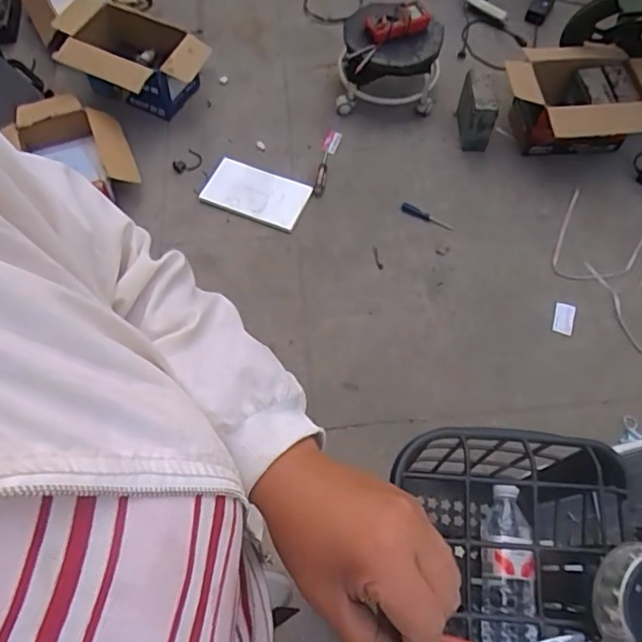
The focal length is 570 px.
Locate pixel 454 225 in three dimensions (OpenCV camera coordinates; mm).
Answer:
(402, -288, 1712)

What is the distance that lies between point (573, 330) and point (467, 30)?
4.186 ft

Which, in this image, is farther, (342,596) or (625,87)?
(625,87)

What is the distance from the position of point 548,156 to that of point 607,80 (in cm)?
28.0

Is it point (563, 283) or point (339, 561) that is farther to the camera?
point (563, 283)

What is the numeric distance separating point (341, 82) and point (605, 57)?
880 millimetres

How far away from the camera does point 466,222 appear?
1.721m

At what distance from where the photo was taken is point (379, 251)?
5.435ft

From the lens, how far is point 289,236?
1667 mm

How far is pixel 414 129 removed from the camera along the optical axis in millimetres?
1997

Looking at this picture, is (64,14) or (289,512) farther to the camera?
(64,14)

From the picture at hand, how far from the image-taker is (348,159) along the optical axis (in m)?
1.849

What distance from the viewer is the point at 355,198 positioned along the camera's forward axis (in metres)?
1.750

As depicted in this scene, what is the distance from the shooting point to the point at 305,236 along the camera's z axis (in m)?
1.664

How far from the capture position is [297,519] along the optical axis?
0.302 metres

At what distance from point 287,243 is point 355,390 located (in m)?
0.476

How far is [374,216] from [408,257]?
0.565 feet

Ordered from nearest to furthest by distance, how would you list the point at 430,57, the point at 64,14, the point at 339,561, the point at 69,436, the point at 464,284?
1. the point at 69,436
2. the point at 339,561
3. the point at 464,284
4. the point at 430,57
5. the point at 64,14

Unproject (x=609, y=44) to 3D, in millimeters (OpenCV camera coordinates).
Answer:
(990, -950, 1949)

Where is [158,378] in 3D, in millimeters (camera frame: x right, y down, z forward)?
(-78, 27, 271)

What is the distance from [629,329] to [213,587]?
1.639m

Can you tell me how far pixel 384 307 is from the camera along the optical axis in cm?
157.2

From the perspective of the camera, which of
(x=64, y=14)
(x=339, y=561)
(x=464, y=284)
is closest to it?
(x=339, y=561)
